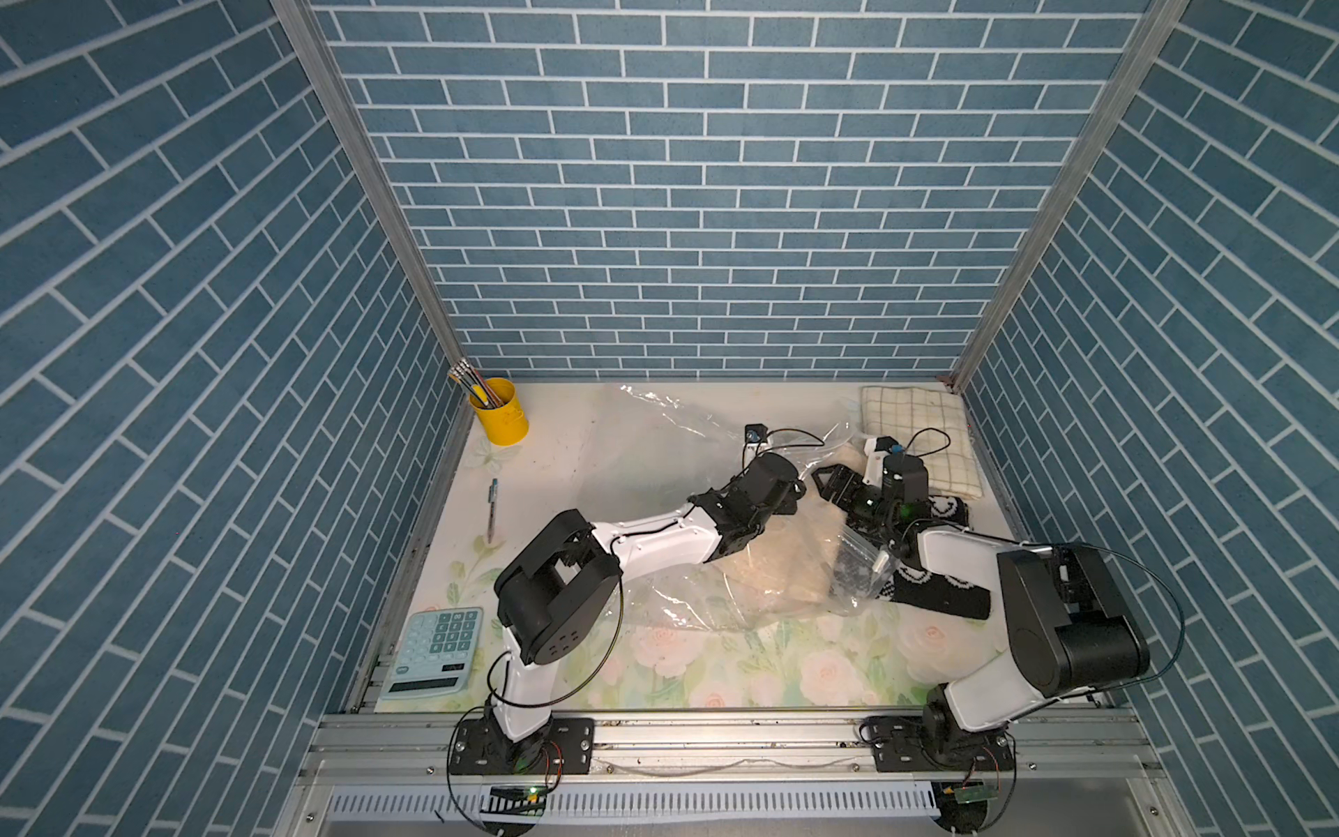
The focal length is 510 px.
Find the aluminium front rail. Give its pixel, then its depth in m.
(744, 770), 0.740 m
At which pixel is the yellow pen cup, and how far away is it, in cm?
(505, 423), 105.3 cm
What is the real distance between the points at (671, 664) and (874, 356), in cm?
81.9
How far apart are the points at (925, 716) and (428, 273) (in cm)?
114.8
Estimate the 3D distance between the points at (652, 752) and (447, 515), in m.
0.580
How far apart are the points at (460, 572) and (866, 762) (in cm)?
73.2
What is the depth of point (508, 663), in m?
0.550
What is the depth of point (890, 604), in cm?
88.6
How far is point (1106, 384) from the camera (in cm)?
83.2
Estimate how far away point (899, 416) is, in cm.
111.5
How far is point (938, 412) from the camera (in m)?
1.112
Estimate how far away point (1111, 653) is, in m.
0.460
